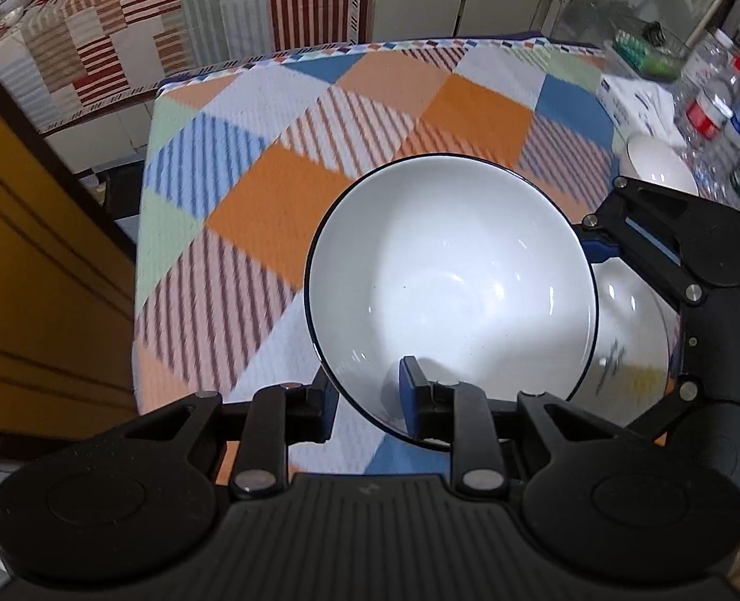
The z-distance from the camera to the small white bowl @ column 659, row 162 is 0.368m.
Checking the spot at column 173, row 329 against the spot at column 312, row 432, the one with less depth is the spot at column 312, row 432.
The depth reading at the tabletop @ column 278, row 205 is 0.359m.
